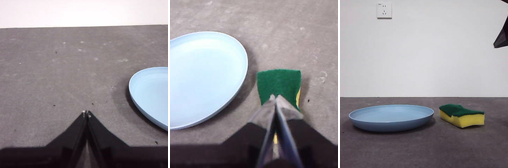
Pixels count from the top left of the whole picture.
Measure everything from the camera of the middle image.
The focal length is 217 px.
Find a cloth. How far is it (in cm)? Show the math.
Location: (279, 84)
Edges: (257, 87), (299, 90)
Apparent size = √((299 - 257)² + (90 - 87)²) = 42 px
Physical size ≈ 6.1 cm
Distance from the camera = focal length · physical size / apparent size = 217 · 6.1 / 42 = 31.5 cm
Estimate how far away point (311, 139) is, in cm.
8.3
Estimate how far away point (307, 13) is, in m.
0.464
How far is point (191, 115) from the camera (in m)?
0.324
